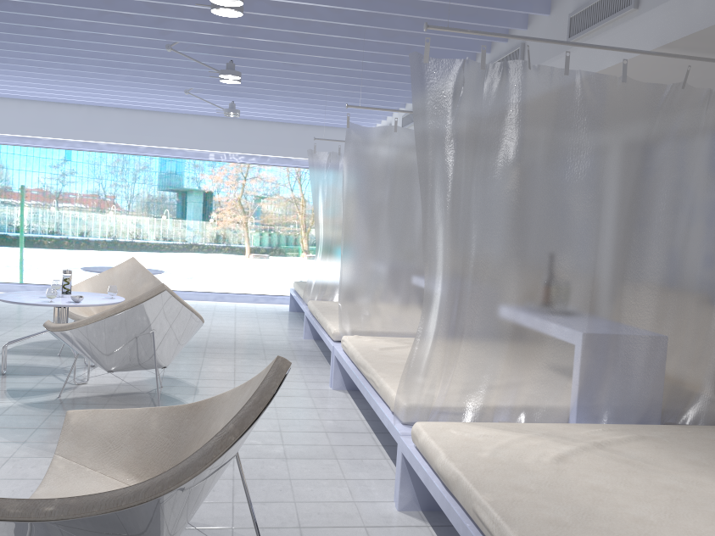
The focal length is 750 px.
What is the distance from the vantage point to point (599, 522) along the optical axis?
79.2 inches

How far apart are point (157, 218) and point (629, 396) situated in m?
9.48

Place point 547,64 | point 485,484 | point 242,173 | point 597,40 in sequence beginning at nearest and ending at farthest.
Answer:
point 485,484
point 597,40
point 547,64
point 242,173

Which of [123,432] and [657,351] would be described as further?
[657,351]

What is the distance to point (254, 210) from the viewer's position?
11.8 metres

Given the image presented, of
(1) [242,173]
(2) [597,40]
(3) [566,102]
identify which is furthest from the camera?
(1) [242,173]

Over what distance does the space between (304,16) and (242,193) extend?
7129 millimetres

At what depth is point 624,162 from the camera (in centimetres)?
320

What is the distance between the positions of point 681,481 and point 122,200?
10.4m

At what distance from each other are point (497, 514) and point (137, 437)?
1.23m

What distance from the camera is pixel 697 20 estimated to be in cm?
292

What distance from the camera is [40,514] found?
174 centimetres

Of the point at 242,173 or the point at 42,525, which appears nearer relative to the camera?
the point at 42,525

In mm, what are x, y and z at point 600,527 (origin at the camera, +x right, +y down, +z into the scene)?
(644, 687, 1968)

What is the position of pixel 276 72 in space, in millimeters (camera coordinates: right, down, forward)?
(-742, -1785, 6898)

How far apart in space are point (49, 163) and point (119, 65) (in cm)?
494

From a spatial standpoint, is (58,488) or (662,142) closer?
(58,488)

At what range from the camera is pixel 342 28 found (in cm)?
523

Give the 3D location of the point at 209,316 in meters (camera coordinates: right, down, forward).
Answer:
(-1.70, 0.56, 8.65)

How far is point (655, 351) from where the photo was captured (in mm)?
3268

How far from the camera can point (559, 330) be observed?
320cm

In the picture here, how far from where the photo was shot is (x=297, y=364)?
20.0 feet

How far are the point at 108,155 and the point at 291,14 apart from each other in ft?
24.3
